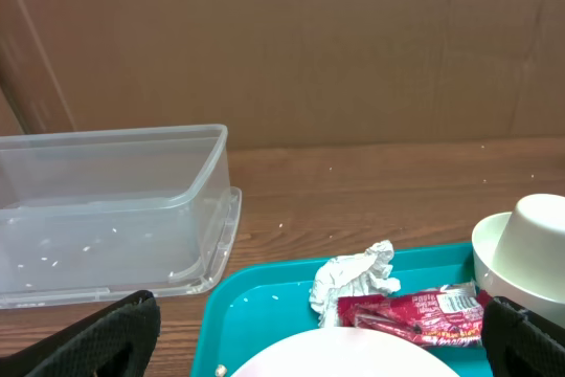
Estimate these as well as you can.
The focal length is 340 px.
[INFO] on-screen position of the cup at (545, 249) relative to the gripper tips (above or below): above
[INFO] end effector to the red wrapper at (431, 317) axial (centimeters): 13
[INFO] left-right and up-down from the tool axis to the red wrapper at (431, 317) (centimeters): 9 to the right / 14 down
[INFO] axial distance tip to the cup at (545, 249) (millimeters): 134
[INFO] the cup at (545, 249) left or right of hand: right
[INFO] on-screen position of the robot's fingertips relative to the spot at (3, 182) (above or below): below
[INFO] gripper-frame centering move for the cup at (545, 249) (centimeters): 17 to the right / 8 down
